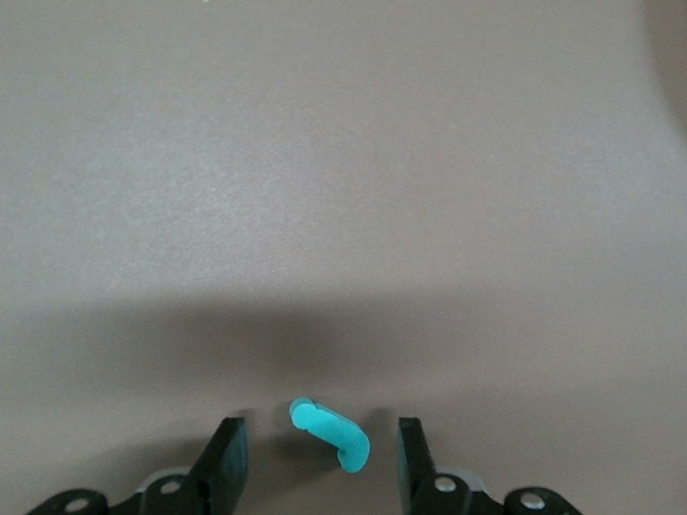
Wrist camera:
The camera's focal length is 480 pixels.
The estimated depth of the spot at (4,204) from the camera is 154 mm.
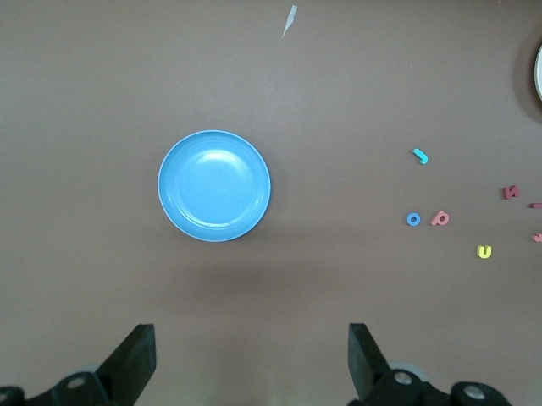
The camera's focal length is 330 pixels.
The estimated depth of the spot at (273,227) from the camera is 618 mm.
